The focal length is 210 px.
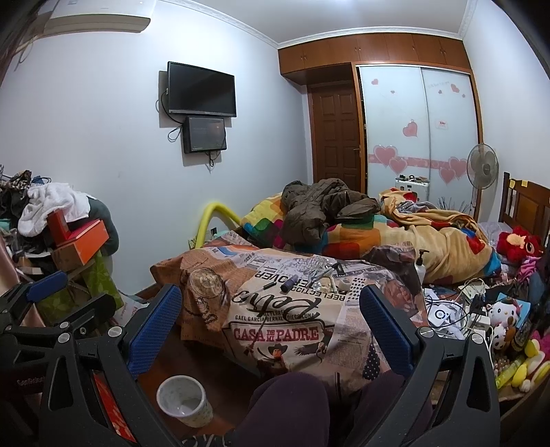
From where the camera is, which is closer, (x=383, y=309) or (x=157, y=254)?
(x=383, y=309)

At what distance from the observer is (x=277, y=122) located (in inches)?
97.66

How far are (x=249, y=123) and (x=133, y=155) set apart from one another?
1.303 metres

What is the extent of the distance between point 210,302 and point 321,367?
16.26 inches

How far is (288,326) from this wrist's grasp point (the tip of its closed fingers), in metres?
0.493

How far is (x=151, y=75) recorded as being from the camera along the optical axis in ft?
3.504

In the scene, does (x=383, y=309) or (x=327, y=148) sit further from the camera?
(x=327, y=148)

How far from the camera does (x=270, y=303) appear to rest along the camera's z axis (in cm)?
60.6

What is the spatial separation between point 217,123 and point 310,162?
2.047 meters

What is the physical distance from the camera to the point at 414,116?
172.7cm

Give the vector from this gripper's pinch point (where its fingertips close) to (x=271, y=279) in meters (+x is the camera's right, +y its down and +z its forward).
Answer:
(0.010, 0.144, 0.591)

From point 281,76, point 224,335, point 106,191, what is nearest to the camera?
point 224,335

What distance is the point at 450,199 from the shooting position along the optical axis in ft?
5.772

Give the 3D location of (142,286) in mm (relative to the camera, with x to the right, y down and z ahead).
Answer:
(-926, 430, 1317)

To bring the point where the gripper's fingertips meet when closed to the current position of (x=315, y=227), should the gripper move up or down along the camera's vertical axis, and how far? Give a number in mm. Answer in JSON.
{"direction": "up", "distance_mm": 37}

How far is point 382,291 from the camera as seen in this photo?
579 mm

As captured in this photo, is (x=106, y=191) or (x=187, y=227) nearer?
(x=106, y=191)

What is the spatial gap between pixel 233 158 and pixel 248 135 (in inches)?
13.68

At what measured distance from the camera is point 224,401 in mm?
652

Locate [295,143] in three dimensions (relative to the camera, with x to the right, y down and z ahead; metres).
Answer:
(0.391, -1.242, 2.933)

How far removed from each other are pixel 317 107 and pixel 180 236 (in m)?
2.798

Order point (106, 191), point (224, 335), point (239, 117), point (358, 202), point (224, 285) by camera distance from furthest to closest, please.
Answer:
point (239, 117) → point (106, 191) → point (358, 202) → point (224, 285) → point (224, 335)

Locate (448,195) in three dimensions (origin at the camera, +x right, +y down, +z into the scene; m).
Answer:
(2.069, -0.374, 1.762)

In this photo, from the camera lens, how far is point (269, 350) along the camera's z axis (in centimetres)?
52.9

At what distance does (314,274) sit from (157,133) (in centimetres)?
138.6

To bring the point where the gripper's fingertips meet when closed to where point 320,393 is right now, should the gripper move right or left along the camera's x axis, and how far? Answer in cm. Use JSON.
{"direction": "right", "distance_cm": 9.5}

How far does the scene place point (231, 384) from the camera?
0.745 m
